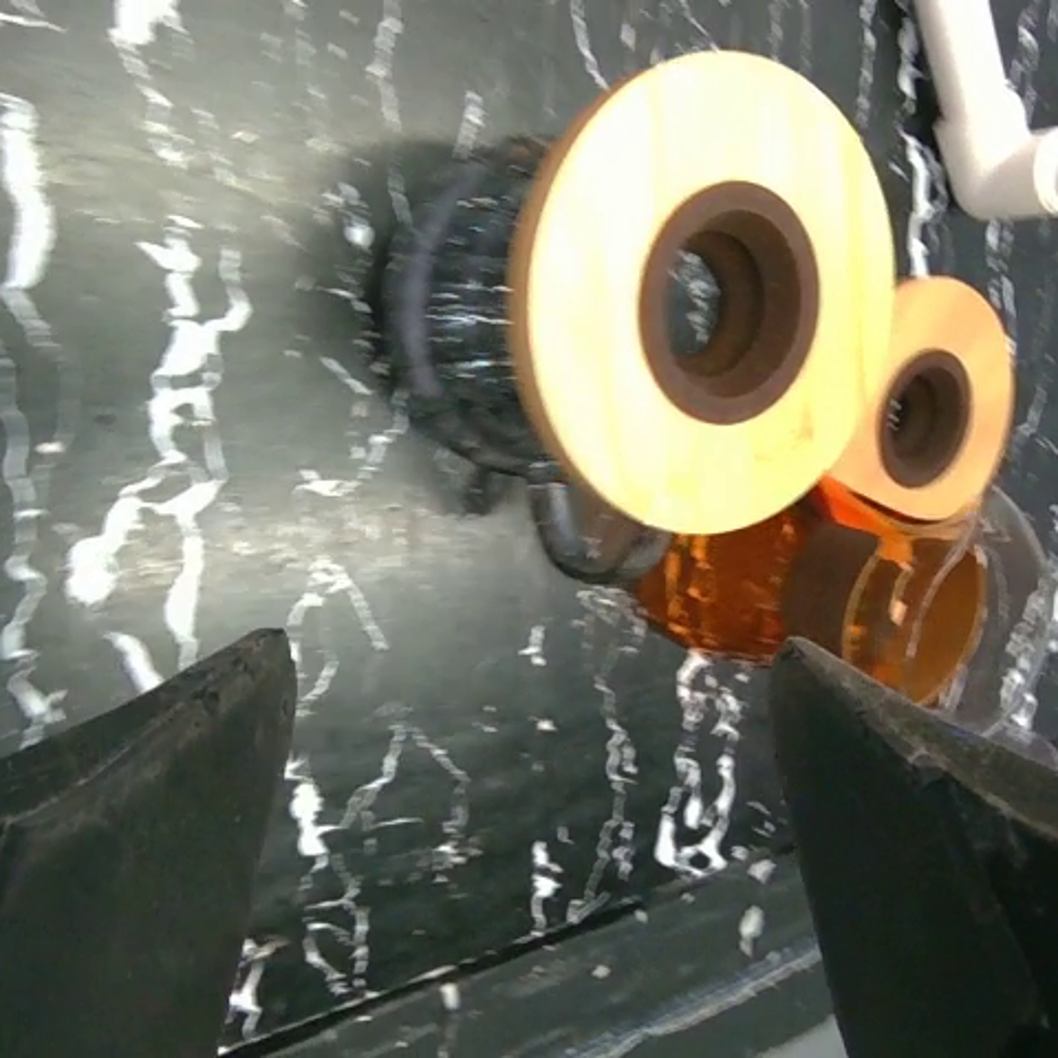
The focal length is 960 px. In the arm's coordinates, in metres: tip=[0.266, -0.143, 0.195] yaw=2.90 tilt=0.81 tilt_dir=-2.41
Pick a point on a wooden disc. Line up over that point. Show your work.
Wooden disc: at (713, 164)
Where the gripper would land: (247, 480)
Gap right in the picture ≈ 0.091 m
Gap up in the picture ≈ 0.087 m
Picture right, in the arm's axes = (cos(yaw), sin(yaw)) = (cos(2.90), sin(2.90)) = (-0.971, 0.239)
Picture up, in the arm's axes = (-sin(yaw), cos(yaw)) = (-0.239, -0.971)
Move = gap right × picture right + gap up × picture up = 0.091 × (-0.971, 0.239) + 0.087 × (-0.239, -0.971) = (-0.109, -0.063) m
Target = tip + move = (0.266, -0.143) + (-0.109, -0.063) = (0.157, -0.206) m
Length of the move = √((-0.109)² + (-0.063)²) = 0.126 m
Lined up to begin with (within 0.02 m)? 0.126 ≥ 0.02, so no
